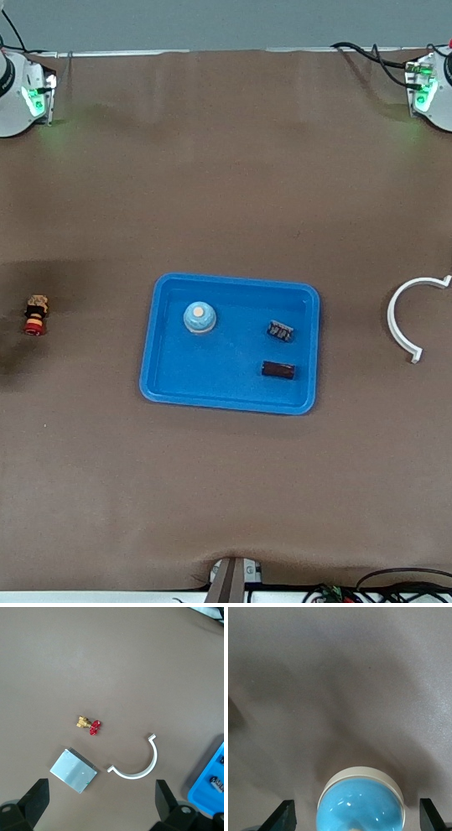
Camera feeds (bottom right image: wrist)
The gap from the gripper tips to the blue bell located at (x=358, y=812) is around 44 millimeters.
